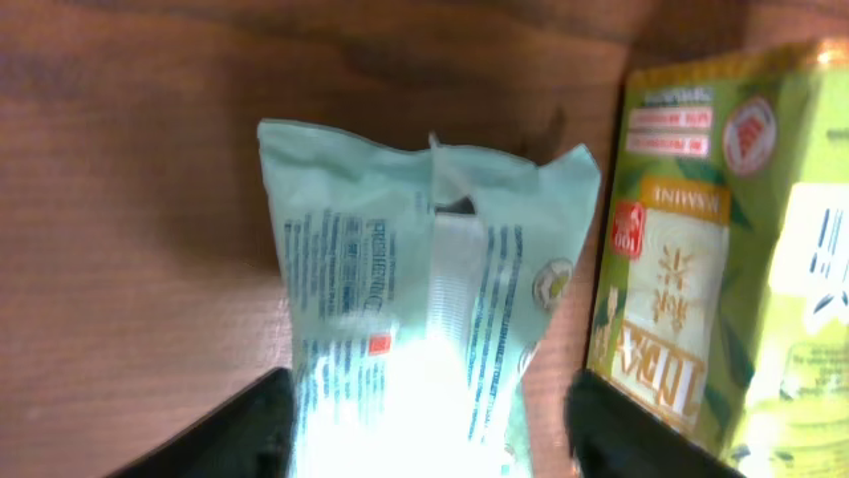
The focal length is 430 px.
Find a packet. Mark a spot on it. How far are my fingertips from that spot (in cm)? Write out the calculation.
Where the fingertips would meet: at (423, 391), depth ~ 9.5 cm
Packet: at (429, 238), depth ~ 9.0 cm
Forward = object depth - fingertip depth = 9.0 - 9.5 = -0.5 cm
Right of the fingertips ~ 0.1 cm
Down from the fingertips ~ -3.4 cm
Distance = sqrt(forward**2 + right**2 + down**2) = sqrt((-0.5)**2 + 0.1**2 + (-3.4)**2) = 3.4 cm
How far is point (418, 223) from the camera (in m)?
0.090
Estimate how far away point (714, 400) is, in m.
0.090
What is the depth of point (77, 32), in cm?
9.7
